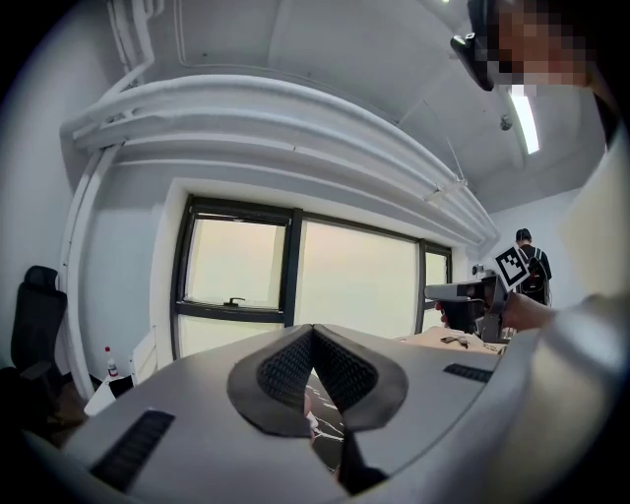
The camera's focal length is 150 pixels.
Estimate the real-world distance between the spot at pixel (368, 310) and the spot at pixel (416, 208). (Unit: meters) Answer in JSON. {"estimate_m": 1.21}
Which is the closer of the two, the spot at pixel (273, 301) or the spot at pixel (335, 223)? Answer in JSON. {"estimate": "spot at pixel (273, 301)"}
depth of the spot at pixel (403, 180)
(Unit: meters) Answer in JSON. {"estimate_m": 0.98}
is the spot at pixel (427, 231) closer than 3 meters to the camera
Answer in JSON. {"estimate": true}
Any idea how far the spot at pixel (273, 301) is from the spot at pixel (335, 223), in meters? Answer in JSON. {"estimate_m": 0.89}
